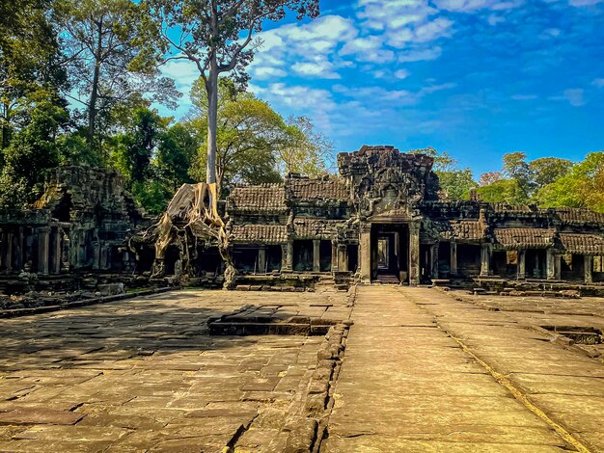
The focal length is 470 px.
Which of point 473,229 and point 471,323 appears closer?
point 471,323

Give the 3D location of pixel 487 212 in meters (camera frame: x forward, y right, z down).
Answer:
(28.62, 11.34, -0.85)

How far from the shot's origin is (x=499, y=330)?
852cm

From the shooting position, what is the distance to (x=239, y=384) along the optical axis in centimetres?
579

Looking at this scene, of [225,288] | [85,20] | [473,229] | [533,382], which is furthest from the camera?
[85,20]

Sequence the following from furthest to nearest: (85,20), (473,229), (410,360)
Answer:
(85,20), (473,229), (410,360)

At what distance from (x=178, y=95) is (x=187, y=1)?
13.7 metres

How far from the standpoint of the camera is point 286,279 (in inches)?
914

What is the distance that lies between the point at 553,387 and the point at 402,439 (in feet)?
7.24

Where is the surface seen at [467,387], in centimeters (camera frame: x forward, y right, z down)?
(461, 163, 159)

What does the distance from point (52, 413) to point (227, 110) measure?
138 feet

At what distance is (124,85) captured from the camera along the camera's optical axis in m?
44.2

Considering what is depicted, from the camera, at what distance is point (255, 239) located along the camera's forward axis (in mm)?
27688

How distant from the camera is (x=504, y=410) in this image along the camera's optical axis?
3.92 meters

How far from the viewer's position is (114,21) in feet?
136

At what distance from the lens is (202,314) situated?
504 inches

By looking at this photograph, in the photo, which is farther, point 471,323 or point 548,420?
point 471,323

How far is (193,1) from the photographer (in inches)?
1329

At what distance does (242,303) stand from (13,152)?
72.0 ft

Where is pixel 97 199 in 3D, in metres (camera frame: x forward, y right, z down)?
(29.52, -12.85, -1.73)

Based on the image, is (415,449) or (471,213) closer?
(415,449)

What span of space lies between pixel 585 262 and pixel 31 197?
34616mm

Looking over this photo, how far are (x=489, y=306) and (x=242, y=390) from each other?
9194 millimetres
